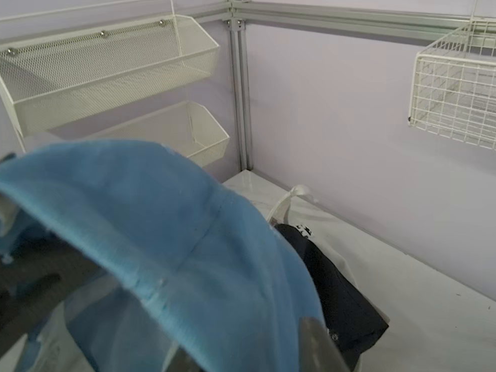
In the gripper's forward direction, the gap from the tips to the dark cloth at pixel column 356, row 326 measures 22.2 centimetres.
To line the gripper up with the dark cloth at pixel column 356, row 326, it needs to move 12.9 centimetres right.
